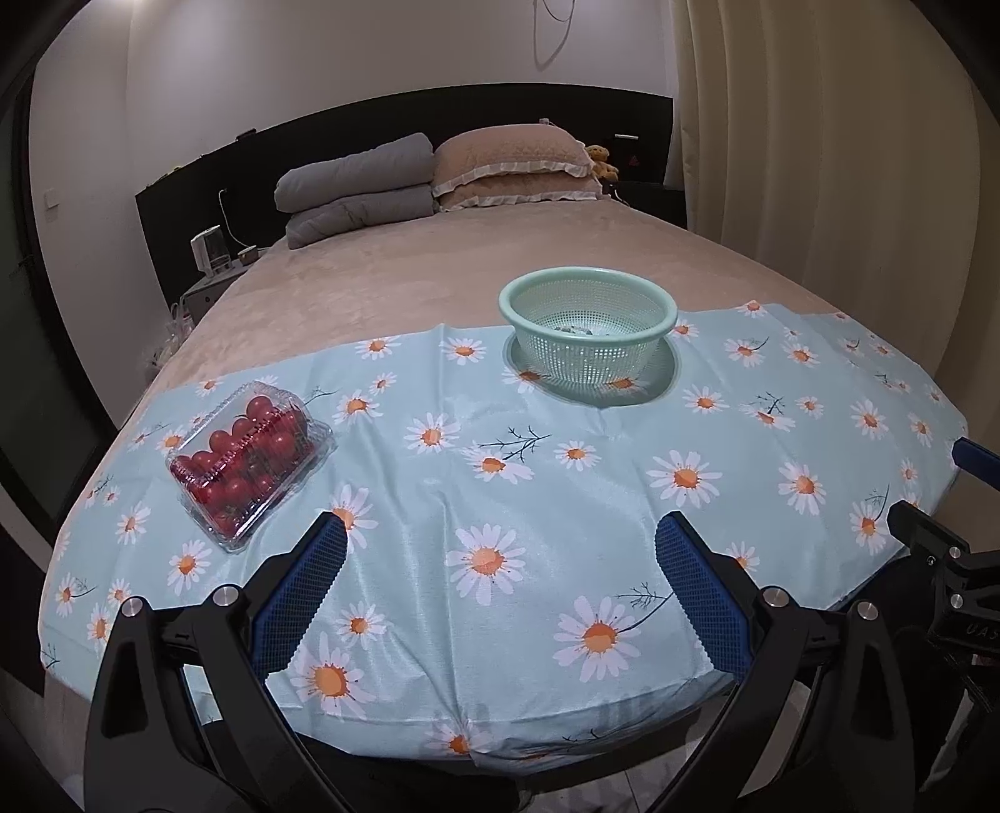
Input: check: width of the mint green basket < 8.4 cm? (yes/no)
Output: no
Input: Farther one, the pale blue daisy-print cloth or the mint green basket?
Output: The mint green basket is more distant.
